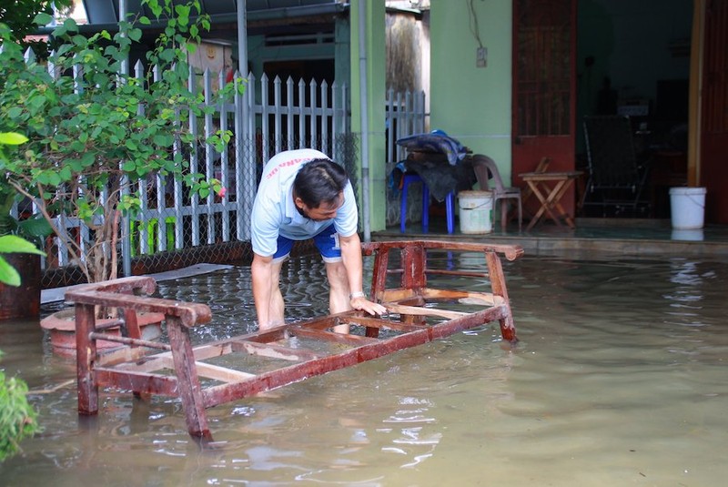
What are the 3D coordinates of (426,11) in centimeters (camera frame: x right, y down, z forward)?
(99, -369, 1362)

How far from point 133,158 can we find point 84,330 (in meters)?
1.41

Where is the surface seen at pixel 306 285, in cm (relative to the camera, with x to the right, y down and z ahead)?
(-49, 36, 728)

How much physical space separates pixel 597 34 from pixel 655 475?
1397cm

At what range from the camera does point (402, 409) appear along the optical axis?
12.4 feet

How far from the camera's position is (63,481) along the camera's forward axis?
2.96 meters

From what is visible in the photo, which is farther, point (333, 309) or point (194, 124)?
point (194, 124)

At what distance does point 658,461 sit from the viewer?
10.3 ft

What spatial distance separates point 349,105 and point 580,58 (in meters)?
7.11

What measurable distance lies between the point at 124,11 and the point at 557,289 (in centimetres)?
391

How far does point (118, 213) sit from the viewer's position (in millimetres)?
4879

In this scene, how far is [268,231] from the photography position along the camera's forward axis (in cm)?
417

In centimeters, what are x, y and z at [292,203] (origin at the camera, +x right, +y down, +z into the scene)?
(-35, -20, 418)

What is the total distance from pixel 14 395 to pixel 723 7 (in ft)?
33.7

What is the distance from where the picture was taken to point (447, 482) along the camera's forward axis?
9.63 feet

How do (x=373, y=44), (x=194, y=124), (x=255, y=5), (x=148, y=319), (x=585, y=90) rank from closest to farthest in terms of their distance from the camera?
(x=148, y=319), (x=194, y=124), (x=373, y=44), (x=255, y=5), (x=585, y=90)

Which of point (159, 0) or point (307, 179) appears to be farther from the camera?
point (159, 0)

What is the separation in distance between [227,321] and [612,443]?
10.0 feet

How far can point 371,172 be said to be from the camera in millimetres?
10234

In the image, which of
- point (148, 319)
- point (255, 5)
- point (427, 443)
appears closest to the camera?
point (427, 443)

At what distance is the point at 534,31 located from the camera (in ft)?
36.4

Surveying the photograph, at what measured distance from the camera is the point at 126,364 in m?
3.60

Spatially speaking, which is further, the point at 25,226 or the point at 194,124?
the point at 194,124
